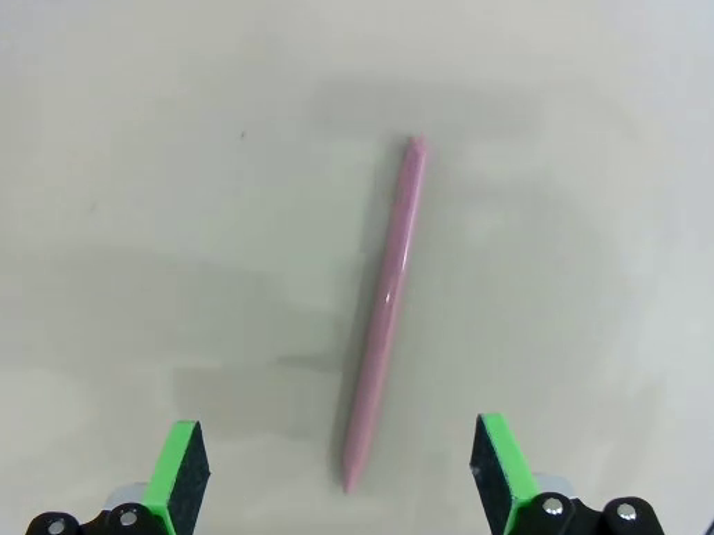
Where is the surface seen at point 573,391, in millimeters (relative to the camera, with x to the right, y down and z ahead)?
(96, 54, 203)

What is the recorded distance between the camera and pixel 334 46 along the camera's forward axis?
162 mm

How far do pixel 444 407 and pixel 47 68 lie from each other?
8.00 inches

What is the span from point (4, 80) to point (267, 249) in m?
0.124

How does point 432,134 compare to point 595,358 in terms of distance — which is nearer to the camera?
point 432,134

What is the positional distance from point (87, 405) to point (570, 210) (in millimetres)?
208

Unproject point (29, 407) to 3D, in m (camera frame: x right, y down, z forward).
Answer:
(-0.139, 0.059, 0.176)

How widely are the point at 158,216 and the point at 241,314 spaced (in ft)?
0.153

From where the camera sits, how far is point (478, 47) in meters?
0.167

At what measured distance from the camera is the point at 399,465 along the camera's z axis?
0.200 m

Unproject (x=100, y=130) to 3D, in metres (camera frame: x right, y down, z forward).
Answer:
(-0.090, -0.050, 0.158)

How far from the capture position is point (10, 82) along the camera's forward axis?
14.9 cm

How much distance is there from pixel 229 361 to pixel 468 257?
0.097 m

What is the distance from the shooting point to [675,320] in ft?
0.662

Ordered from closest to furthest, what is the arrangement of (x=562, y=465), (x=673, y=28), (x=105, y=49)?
1. (x=105, y=49)
2. (x=673, y=28)
3. (x=562, y=465)

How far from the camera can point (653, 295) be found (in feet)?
0.647

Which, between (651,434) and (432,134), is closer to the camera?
(432,134)

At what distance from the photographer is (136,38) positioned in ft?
0.502

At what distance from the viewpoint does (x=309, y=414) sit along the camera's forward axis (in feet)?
0.623

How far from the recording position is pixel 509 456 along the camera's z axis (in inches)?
4.41

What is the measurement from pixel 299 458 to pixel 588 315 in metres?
0.134

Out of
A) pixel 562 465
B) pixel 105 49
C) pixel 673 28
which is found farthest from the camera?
pixel 562 465

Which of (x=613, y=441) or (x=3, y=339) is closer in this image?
(x=3, y=339)
